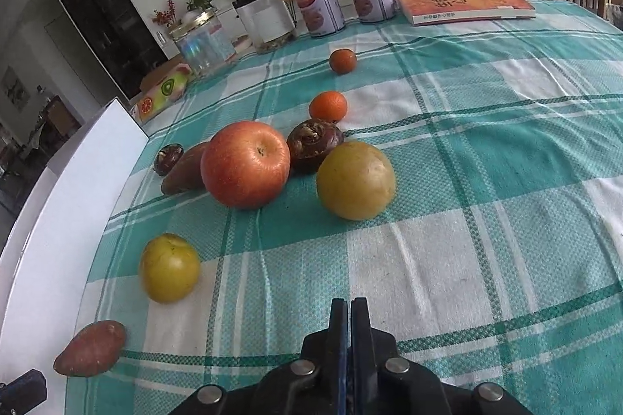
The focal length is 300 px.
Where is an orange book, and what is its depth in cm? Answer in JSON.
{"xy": [480, 1], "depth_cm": 32.0}
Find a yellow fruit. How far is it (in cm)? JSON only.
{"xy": [356, 178], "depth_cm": 16.6}
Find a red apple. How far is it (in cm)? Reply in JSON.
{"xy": [245, 160], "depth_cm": 18.4}
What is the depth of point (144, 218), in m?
0.279
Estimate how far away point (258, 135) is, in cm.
19.3
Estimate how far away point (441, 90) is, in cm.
24.6
